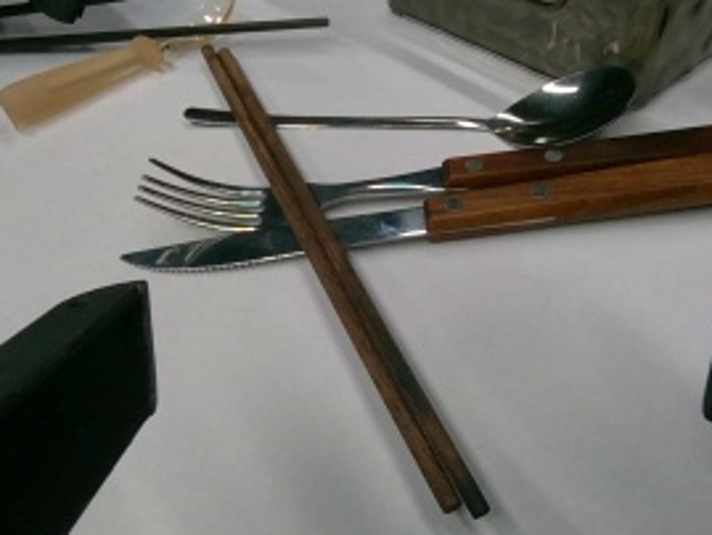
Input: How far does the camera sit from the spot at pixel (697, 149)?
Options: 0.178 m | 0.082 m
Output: 0.178 m
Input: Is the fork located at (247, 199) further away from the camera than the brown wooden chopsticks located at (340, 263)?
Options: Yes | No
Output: Yes
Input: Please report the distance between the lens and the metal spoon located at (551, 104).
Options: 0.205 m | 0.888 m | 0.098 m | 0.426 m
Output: 0.205 m
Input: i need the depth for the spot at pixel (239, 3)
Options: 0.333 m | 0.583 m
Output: 0.333 m
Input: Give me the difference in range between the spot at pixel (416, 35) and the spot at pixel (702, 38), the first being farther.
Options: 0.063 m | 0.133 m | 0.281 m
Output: 0.063 m
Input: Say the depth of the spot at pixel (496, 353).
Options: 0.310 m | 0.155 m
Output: 0.155 m
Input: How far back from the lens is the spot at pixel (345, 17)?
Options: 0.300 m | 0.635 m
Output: 0.300 m
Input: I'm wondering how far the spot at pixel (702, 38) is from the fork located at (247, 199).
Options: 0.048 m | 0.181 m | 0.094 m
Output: 0.181 m
